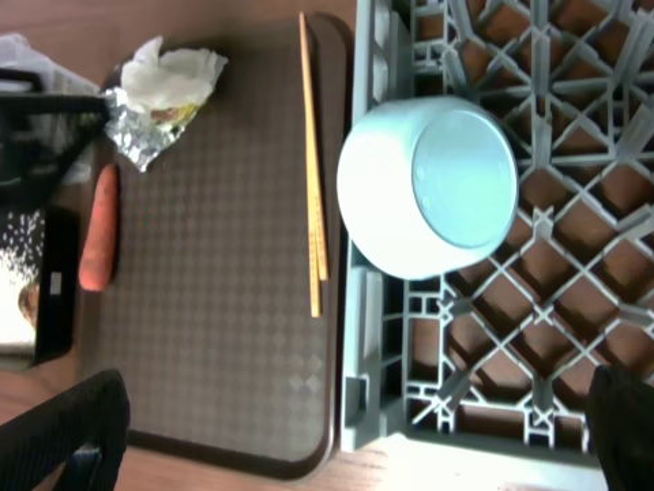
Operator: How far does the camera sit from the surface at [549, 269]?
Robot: About 307 millimeters
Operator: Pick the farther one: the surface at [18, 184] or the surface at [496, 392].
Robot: The surface at [496, 392]
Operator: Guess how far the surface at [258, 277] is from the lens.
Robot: About 413 millimeters
